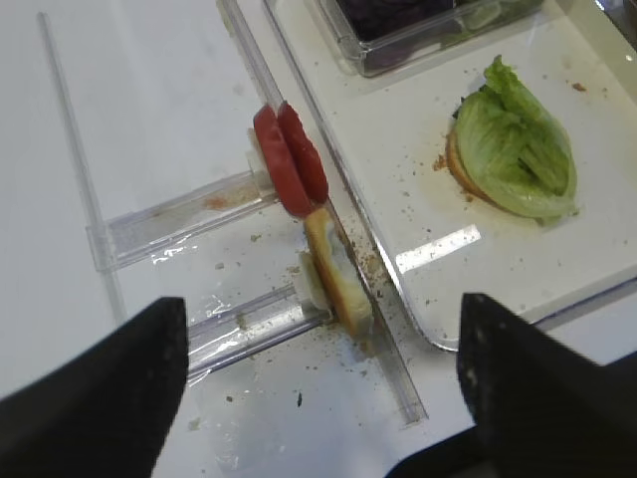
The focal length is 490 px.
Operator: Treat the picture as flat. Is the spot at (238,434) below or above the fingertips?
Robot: Below.
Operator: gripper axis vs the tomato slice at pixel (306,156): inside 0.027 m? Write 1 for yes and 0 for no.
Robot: 1
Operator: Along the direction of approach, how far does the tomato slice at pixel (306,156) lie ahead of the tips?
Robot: About 0.220 m.
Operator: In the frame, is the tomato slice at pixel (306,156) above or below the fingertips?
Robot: Above.
